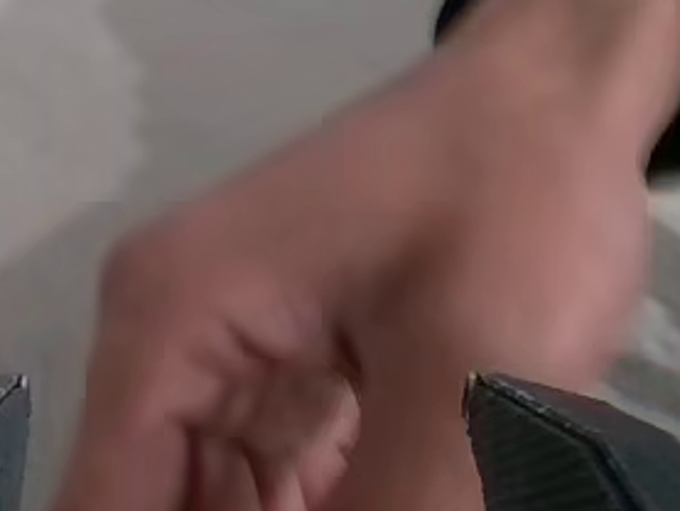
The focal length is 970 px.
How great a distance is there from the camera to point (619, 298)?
0.522 ft

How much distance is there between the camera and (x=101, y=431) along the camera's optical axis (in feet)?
0.471

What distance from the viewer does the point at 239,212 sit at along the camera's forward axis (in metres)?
0.156

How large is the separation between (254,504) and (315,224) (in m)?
0.054

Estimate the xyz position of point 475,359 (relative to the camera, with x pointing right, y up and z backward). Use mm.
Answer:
(18, -14, -136)

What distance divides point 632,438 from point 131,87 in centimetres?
25.6

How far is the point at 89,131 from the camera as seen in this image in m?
0.286

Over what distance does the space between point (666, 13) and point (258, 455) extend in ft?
0.352

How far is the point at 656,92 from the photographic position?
0.182m

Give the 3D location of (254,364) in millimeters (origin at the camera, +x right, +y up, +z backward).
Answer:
(-14, -18, -154)

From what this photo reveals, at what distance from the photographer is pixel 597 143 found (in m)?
0.167

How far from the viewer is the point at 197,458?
159mm

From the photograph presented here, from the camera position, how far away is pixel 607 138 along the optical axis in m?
0.169

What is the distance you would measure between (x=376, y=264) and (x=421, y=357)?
19 mm

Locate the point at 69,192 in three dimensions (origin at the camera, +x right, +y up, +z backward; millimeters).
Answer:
(-76, 18, -262)

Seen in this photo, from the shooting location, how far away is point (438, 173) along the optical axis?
0.157 metres
